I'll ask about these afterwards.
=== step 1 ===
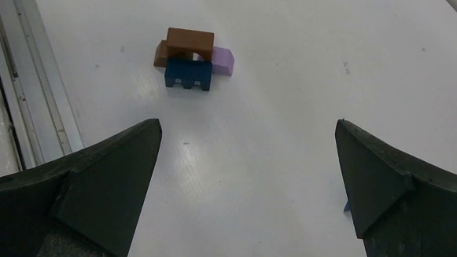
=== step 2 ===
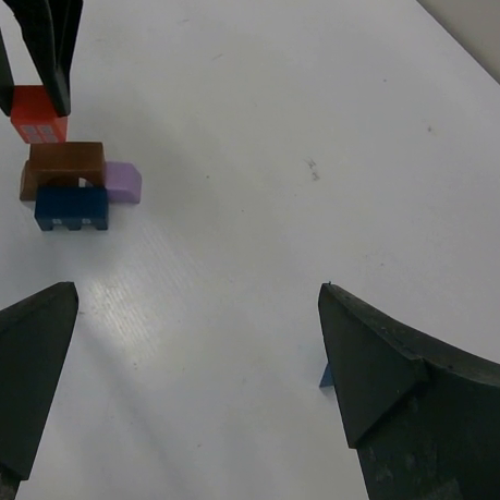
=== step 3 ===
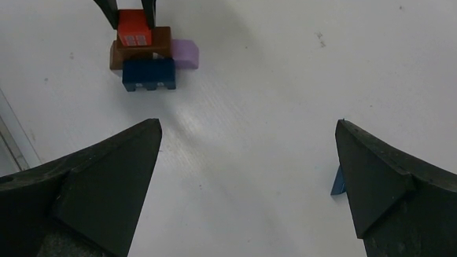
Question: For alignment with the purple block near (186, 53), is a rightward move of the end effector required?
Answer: No

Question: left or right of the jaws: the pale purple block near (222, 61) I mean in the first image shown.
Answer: Left!

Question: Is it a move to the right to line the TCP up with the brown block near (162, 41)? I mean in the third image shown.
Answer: No

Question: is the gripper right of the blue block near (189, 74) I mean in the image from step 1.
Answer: Yes

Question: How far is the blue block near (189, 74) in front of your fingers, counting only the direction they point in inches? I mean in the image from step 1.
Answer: Roughly 7.5 inches.

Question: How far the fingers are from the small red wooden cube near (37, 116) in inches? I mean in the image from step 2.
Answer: The gap is 8.0 inches.

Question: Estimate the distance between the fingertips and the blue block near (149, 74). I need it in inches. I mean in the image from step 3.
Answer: Close to 9.9 inches.

